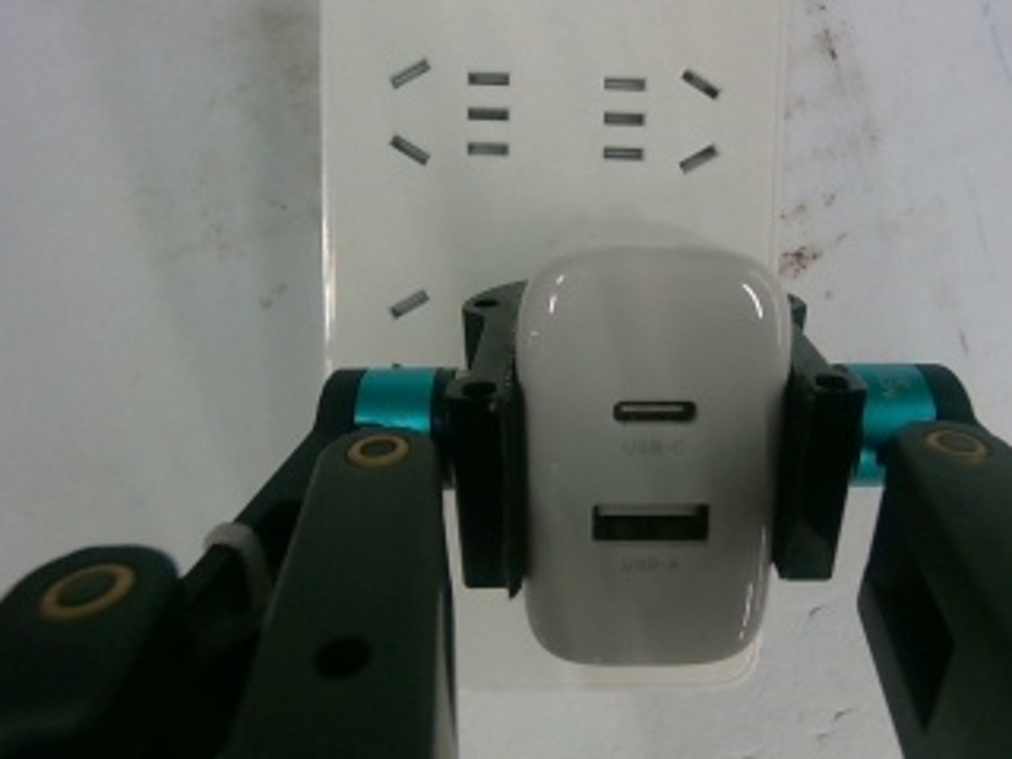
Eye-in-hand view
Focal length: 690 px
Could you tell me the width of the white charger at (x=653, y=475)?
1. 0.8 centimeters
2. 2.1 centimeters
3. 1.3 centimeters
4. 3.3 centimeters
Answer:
4. 3.3 centimeters
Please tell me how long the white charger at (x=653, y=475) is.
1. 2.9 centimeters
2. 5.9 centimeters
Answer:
2. 5.9 centimeters
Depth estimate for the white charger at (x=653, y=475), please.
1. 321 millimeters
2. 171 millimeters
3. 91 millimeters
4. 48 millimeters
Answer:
3. 91 millimeters
